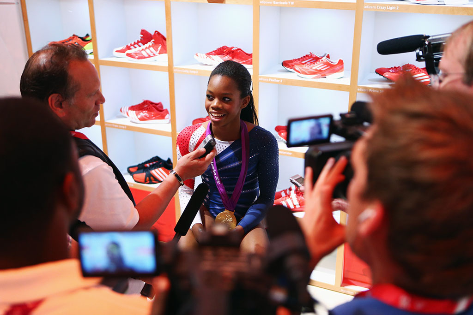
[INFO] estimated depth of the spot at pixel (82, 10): 11 feet
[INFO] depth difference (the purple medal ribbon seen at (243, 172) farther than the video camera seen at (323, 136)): 3 feet
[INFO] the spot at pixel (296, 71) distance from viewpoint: 9 feet
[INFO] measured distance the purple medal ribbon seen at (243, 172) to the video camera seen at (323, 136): 3 feet
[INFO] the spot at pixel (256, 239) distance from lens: 7 feet
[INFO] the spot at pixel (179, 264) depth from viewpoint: 4 feet
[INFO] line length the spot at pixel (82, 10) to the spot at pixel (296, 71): 4 feet
